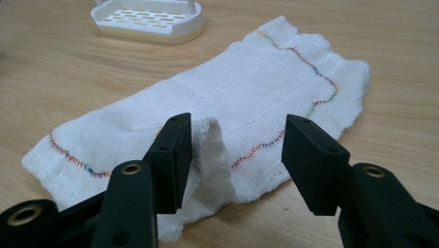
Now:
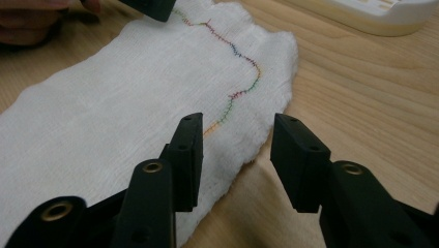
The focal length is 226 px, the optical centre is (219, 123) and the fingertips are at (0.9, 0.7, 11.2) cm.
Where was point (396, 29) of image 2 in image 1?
[184, 38]
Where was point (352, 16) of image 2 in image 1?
[159, 37]
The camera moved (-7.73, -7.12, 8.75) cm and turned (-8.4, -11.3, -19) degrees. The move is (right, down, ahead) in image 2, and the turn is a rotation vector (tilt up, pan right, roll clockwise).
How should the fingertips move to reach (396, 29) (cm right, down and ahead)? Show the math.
Same point in image 1: (184, 38)
Lens distortion: small
With the camera's turn undone = (184, 38) rotated by (8.4, 11.3, 19) degrees = (265, -2)
Shift in x = 265 - 396 = -131 px
Pixels from centre = 265 - 219 = 46 px
Depth = (focal length * move right - pixels from centre * move ahead) / shift = (226 * (-7.73) - 46 * 8.75) / (-131) = (-1746.98 - 402.5) / (-131) = -2149.48 / (-131) = 16.4 cm
Right of the camera ≈ 13.0 cm
Down from the camera ≈ -6.9 cm
Offset = (right, down, depth) - fingertips = (13.0, -6.9, 16.4) - (0.9, 0.7, 11.2) = (12.1, -7.6, 5.2) cm
Is that point where the fingertips would close? no
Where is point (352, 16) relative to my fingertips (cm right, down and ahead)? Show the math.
Same point in image 1: (159, 37)
Lens distortion: small
With the camera's turn undone = (159, 37) rotated by (8.4, 11.3, 19) degrees = (240, -9)
Shift in x = 240 - 352 = -112 px
Pixels from centre = 240 - 219 = 21 px
Depth = (focal length * move right - pixels from centre * move ahead) / shift = (226 * (-7.73) - 21 * 8.75) / (-112) = (-1746.98 - 183.75) / (-112) = -1930.73 / (-112) = 17.2 cm
Right of the camera ≈ 10.3 cm
Down from the camera ≈ -8.3 cm
Offset = (right, down, depth) - fingertips = (10.3, -8.3, 17.2) - (0.9, 0.7, 11.2) = (9.4, -9.0, 6.0) cm
Is that point where the fingertips would close? no
